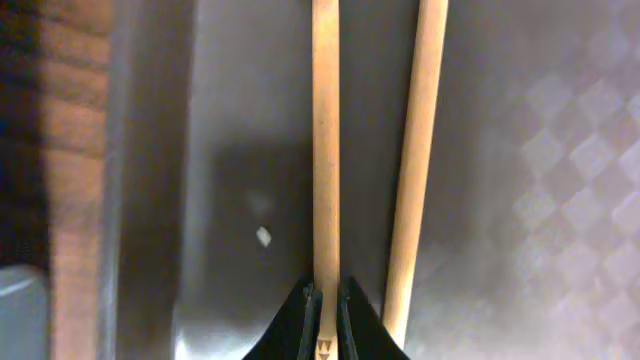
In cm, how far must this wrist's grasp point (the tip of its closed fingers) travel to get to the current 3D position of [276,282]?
1.3

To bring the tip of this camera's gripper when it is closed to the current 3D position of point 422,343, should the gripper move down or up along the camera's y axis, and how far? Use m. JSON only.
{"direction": "down", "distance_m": 0.019}

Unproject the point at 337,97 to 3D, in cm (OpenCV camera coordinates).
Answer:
(0.4, -2.3, 9.2)

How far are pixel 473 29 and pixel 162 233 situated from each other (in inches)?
4.35

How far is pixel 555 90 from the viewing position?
0.335 ft

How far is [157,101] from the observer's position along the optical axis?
0.295 feet

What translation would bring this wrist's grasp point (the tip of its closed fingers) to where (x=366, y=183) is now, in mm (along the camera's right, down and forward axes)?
(14, -33, 2)

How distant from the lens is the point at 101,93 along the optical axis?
0.088 meters

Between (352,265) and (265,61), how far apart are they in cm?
6.5

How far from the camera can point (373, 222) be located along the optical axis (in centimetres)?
9.9

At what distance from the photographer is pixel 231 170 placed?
9.4cm

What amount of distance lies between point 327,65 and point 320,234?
0.156 ft

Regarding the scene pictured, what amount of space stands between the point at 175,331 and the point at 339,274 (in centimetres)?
5.2

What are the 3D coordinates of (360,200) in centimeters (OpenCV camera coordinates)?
(1.1, 0.6, 9.8)

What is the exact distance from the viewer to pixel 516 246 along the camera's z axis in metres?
0.105

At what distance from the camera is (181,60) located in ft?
0.294

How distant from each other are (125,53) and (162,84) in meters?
0.013

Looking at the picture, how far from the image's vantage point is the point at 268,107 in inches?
3.66

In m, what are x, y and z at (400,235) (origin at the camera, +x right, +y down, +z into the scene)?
(0.023, 0.016, 0.097)

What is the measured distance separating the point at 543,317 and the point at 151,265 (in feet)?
0.415

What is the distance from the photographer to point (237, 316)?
0.319 ft

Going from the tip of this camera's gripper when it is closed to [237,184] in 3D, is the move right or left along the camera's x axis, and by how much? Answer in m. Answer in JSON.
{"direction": "left", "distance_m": 0.024}
